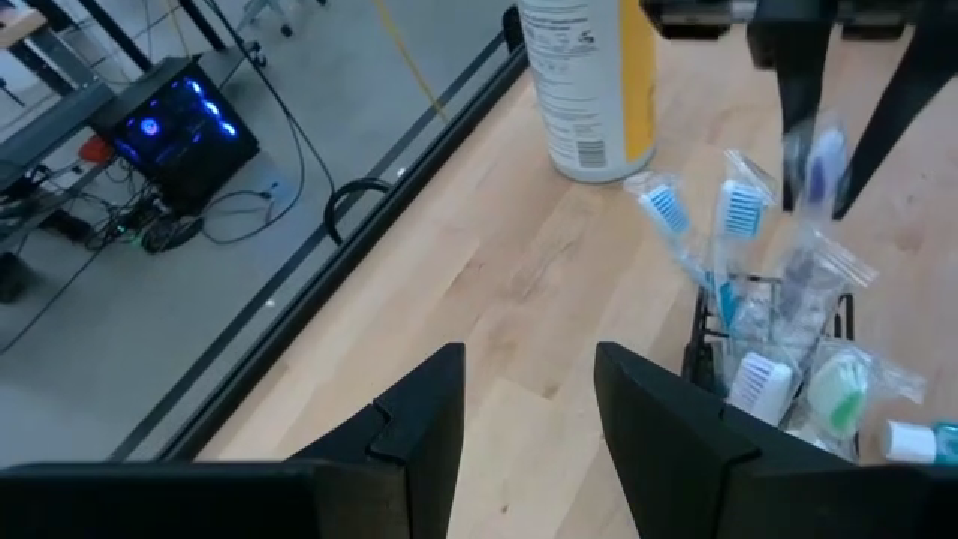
Query: Tell me the along-axis distance from the gripper's tips to the white cap at (909, 443). I need it in cm. Answer in JSON.
Result: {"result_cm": 12.7}
Query: My fingers vs the white cap at (909, 443): how far apart, left to right (cm)? Answer in JSON. Positive means left.
Result: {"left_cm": -23.1}
Query: Where is the white cap at (909, 443) vertically relative to where my hand is pointing, in the wrist camera image (cm)? Answer in JSON. Use signs: + is up.
Result: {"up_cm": -12.7}
